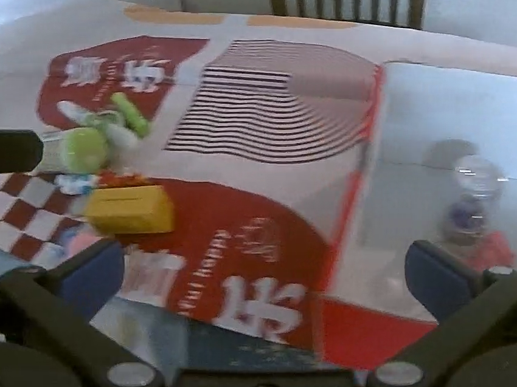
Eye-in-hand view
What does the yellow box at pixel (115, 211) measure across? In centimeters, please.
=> 4.1 cm
